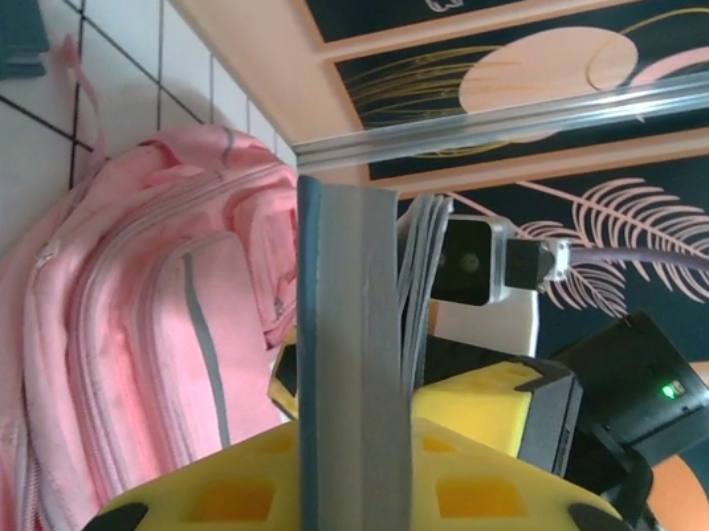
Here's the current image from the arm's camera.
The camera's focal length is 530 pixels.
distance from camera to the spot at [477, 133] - 88 cm
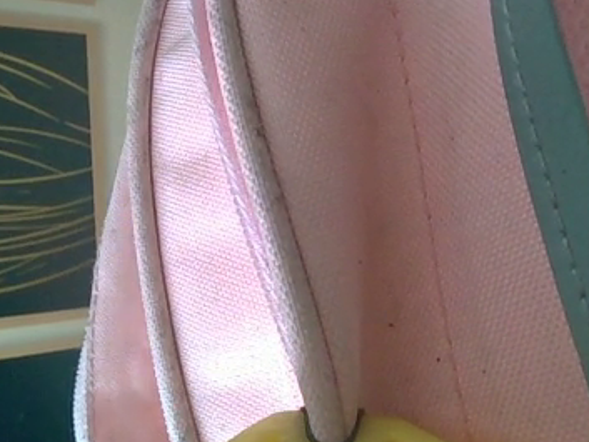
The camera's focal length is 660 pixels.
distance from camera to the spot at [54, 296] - 72 cm
